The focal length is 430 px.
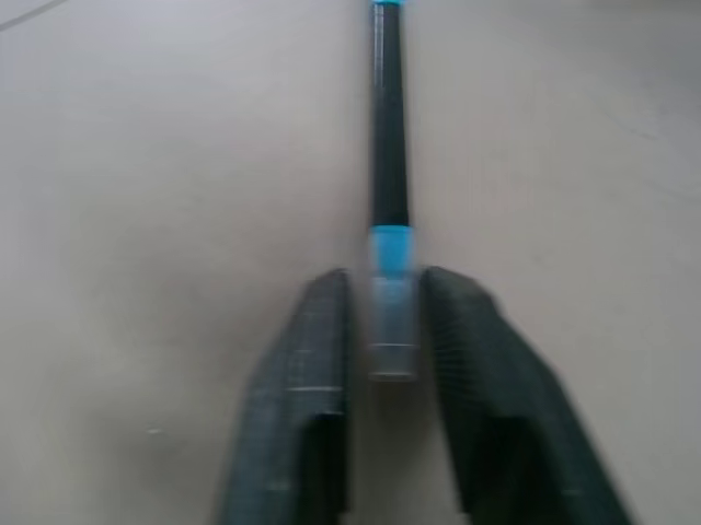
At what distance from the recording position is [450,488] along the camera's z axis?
2.81 inches

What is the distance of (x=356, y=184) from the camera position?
4.39 inches

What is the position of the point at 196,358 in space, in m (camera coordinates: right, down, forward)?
(-0.033, 0.020, 0.092)

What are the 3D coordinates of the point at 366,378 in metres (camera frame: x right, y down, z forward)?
(0.003, 0.024, 0.092)

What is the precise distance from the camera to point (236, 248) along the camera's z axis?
106 millimetres

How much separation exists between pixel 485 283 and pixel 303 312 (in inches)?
1.73

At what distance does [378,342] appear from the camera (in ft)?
0.31

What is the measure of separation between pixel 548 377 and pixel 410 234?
0.158 feet

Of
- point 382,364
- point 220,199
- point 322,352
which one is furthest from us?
point 220,199

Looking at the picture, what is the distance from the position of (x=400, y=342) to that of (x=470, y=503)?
0.03 metres

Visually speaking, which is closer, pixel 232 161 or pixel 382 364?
pixel 382 364

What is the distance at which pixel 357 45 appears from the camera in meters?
0.13

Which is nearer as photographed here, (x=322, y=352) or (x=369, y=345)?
(x=322, y=352)

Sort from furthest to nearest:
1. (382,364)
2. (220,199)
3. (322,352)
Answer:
(220,199)
(382,364)
(322,352)

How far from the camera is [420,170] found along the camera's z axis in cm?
11.3

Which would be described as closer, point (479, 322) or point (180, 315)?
point (479, 322)

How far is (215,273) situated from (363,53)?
0.262 feet

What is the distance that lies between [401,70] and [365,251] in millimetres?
59

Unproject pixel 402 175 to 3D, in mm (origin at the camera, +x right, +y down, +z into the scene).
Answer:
(13, -22, 111)

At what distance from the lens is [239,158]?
0.12 metres

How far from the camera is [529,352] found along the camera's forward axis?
6.8cm

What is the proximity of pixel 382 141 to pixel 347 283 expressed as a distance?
0.145 feet

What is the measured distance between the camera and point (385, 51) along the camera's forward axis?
12.7cm
